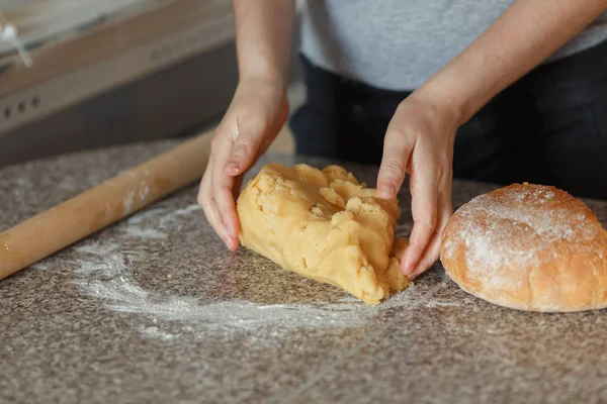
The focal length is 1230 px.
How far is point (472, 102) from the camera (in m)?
1.155
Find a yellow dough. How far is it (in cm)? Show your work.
Pixel: (324, 228)
Opposite edges: (245, 188), (407, 279)
Size in the image = sqrt((407 - 245)**2 + (279 - 188)**2) = 186 px
Real size ~ 17.0 cm
Depth = focal length * real size / size in the image = 1230 * 17.0 / 186 = 112.4 cm
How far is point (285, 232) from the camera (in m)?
1.126
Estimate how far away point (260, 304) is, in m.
1.095
